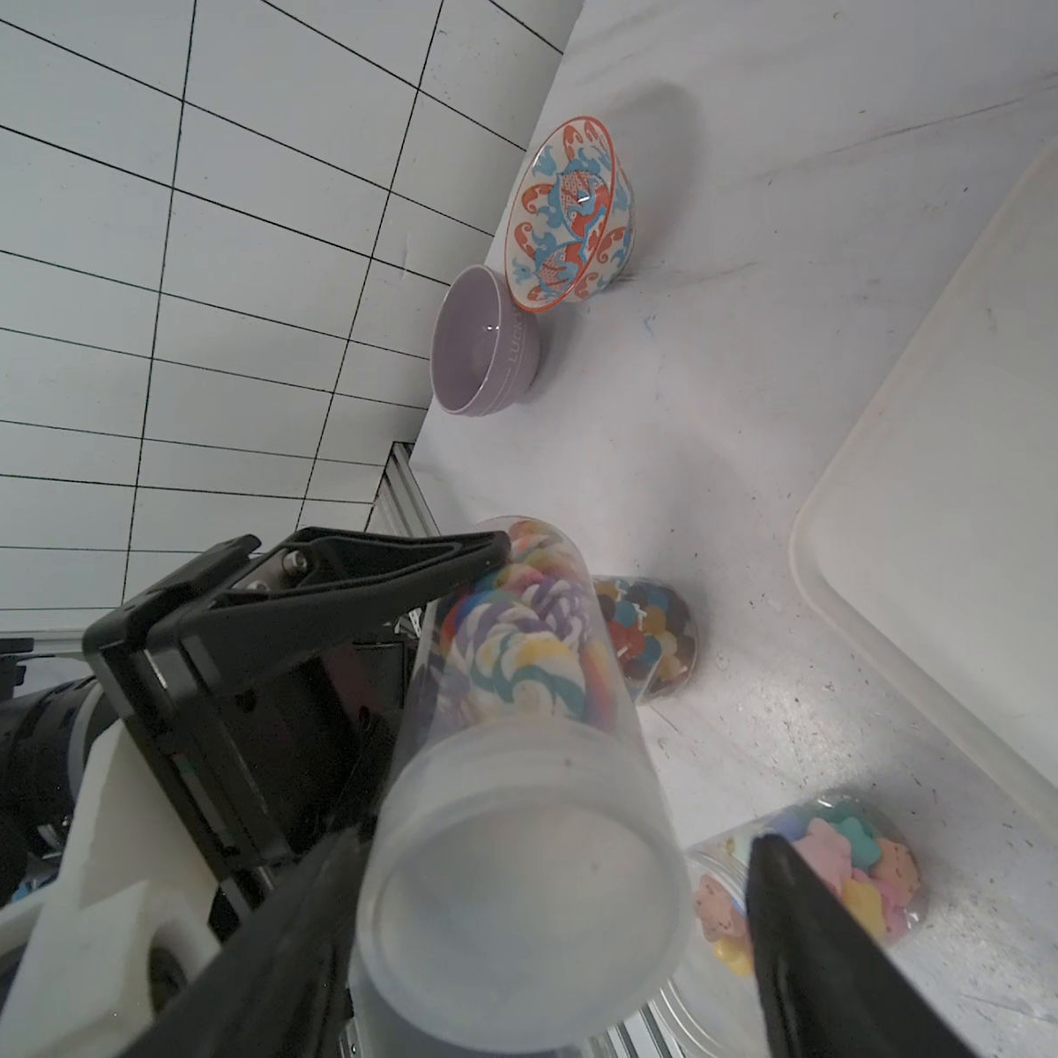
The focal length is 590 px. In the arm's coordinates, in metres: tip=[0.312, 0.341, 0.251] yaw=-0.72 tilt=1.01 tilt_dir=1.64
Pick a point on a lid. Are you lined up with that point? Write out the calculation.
Lid: at (516, 880)
Going straight down, the gripper lands at: (579, 858)
Offset right in the picture ≈ -0.005 m
Offset up in the picture ≈ -0.003 m
Picture right, in the arm's axes = (cos(yaw), sin(yaw)) = (cos(-0.72), sin(-0.72)) = (0.752, -0.659)
Picture up, in the arm's axes = (-sin(yaw), cos(yaw)) = (0.659, 0.752)
Move = offset right × picture right + offset up × picture up = -0.005 × (0.752, -0.659) + (-0.003) × (0.659, 0.752) = (-0.006, 0.001) m
Target = tip + move = (0.312, 0.341) + (-0.006, 0.001) = (0.306, 0.342) m
Distance to move = √((-0.006)² + 0.001²) = 0.006 m
Lined up (within 0.02 m)? 0.006 < 0.02, so yes
